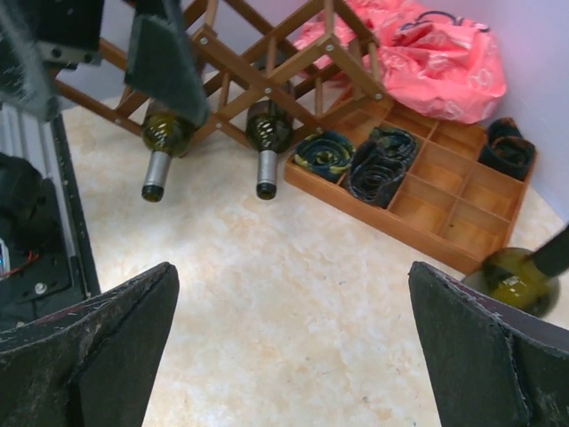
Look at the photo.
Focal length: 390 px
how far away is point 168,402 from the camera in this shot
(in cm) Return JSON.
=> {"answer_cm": 46.7}
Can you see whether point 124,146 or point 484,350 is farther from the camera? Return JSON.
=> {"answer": "point 124,146"}
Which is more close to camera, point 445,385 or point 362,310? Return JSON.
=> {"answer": "point 445,385"}
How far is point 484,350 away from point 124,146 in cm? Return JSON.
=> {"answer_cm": 68.6}
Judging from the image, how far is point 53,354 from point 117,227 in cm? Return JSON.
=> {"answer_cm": 55.7}
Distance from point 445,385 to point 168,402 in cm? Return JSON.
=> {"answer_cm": 44.0}
